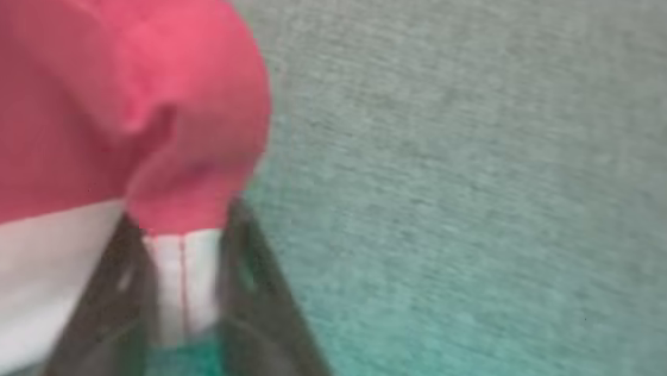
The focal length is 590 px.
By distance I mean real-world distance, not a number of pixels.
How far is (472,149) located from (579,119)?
0.92 inches

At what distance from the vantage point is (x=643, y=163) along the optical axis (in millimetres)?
127

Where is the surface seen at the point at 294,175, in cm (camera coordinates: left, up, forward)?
(0.7, 0.2, 10.7)

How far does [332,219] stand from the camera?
10.6 centimetres

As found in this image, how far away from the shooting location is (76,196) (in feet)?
0.30

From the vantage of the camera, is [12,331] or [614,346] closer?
[12,331]

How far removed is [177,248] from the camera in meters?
0.09

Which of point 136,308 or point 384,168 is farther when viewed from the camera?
point 384,168

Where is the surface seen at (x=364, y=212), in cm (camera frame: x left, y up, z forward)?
(-0.5, -0.4, 10.8)

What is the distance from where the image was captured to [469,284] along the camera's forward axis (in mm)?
109

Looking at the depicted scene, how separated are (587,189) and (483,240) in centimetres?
2.3

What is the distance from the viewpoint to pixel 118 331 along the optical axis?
0.233 ft

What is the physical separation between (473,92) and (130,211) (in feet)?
0.23

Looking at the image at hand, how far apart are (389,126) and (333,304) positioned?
0.04 metres

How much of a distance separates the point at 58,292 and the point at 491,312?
0.237 ft

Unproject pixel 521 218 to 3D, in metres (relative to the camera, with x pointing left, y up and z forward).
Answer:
(-0.032, -0.005, 0.116)

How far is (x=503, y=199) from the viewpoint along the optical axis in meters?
0.12

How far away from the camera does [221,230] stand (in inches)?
3.54

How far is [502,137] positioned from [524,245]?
0.02 m

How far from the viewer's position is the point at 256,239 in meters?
0.09

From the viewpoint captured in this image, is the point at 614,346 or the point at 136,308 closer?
the point at 136,308
